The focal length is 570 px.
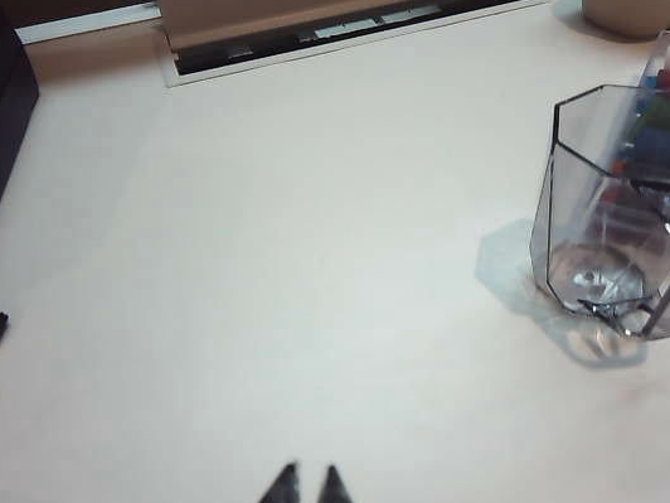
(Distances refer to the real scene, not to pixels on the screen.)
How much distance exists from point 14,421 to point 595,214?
30.0 cm

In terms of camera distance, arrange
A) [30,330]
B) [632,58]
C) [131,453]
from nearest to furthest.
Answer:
1. [131,453]
2. [30,330]
3. [632,58]

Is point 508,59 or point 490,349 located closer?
point 490,349

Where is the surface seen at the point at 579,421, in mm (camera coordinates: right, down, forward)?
(117, 81, 267)

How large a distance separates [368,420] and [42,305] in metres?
0.211

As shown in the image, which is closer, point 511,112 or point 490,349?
point 490,349

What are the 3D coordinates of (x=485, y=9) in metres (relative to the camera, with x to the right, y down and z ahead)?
(0.155, -0.249, 0.587)

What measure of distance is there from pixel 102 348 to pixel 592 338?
0.268m

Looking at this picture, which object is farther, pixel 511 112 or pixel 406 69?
pixel 406 69

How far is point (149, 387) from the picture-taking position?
0.305m

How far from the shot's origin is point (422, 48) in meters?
0.541

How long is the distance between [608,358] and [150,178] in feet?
1.089

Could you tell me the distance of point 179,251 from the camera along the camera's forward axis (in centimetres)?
37.5

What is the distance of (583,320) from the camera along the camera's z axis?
1.006 feet

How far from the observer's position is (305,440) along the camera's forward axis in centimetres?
27.5

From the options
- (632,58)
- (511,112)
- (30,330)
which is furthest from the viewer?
(632,58)

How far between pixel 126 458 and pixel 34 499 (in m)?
0.042

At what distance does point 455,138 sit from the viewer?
436 millimetres

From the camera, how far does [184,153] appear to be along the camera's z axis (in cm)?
45.3

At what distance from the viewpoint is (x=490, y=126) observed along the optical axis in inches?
17.43

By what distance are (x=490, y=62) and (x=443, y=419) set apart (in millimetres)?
356

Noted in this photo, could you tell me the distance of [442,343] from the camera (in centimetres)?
30.6

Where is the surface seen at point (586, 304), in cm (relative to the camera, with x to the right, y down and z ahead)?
(13.1, 2.8, 29.2)
